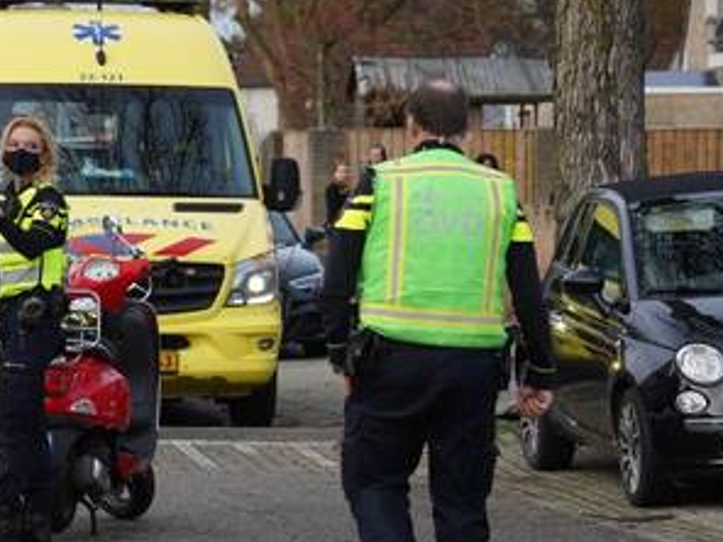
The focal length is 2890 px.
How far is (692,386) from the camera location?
13.7 metres

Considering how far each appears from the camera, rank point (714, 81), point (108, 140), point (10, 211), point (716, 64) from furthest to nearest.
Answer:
point (714, 81)
point (716, 64)
point (108, 140)
point (10, 211)

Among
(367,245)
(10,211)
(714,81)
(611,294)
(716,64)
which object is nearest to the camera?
(367,245)

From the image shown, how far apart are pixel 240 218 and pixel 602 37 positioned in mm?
2838

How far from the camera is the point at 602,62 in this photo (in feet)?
63.9

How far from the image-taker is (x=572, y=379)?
607 inches

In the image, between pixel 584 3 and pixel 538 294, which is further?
pixel 584 3

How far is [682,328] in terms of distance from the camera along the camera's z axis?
14.1m

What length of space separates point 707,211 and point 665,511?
1.93 m

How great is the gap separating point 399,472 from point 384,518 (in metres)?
0.19

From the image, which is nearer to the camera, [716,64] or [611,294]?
[611,294]

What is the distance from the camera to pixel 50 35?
62.2 feet

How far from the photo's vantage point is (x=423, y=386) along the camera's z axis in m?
8.80

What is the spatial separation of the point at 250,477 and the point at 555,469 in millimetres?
1768

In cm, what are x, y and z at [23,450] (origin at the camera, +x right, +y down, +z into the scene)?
(-141, 75, 1197)

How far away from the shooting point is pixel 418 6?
60878 millimetres

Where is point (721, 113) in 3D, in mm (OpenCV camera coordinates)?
(6388, -2794, 52151)

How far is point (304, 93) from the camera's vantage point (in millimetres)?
59300

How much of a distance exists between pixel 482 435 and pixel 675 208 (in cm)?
656

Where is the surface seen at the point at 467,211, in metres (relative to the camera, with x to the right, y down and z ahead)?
(0.32, -0.18, 8.89)

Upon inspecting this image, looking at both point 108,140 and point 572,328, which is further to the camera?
point 108,140

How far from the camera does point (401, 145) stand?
4361cm

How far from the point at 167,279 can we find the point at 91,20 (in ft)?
7.29
